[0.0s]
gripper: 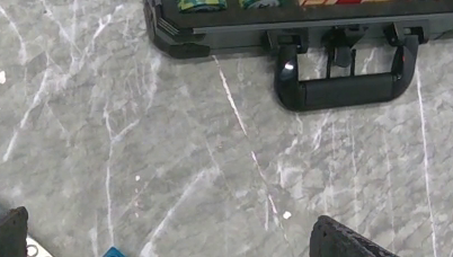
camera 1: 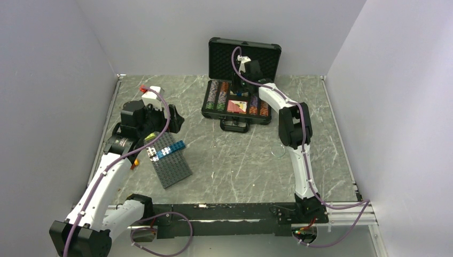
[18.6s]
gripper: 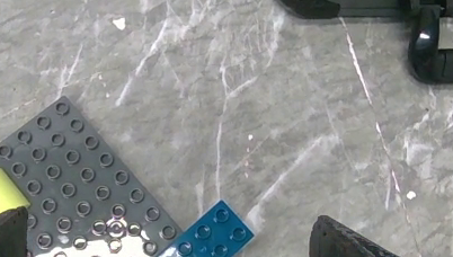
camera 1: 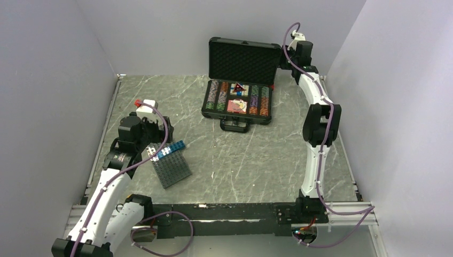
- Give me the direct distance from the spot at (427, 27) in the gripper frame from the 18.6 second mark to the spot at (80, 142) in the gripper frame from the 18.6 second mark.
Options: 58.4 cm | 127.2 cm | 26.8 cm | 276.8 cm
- 26.8 cm
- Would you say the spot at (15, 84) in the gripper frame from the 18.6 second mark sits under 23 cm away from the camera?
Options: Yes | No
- No
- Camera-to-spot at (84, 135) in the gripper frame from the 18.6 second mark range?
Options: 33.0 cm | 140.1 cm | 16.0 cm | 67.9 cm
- 33.0 cm
